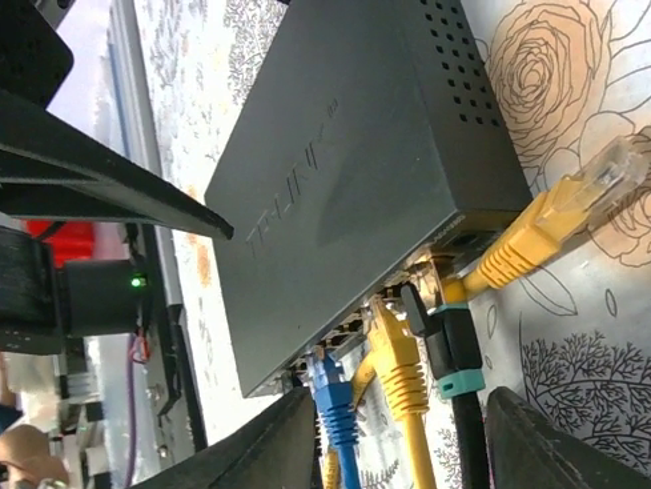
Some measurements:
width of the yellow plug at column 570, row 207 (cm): 1
